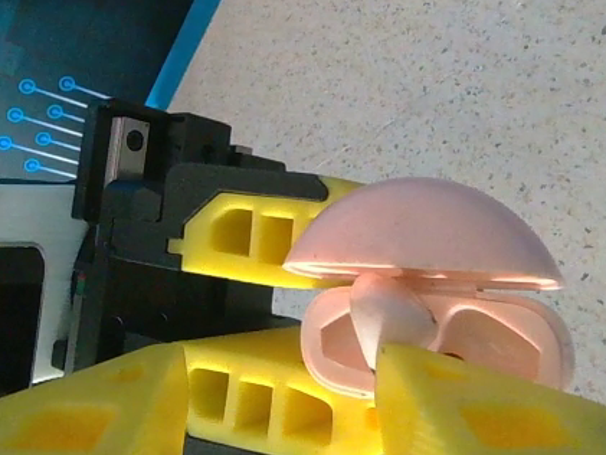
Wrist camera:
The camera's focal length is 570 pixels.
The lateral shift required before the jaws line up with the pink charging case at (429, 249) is 2.3 centimetres to the right.
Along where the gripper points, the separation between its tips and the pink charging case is 0.5 centimetres.
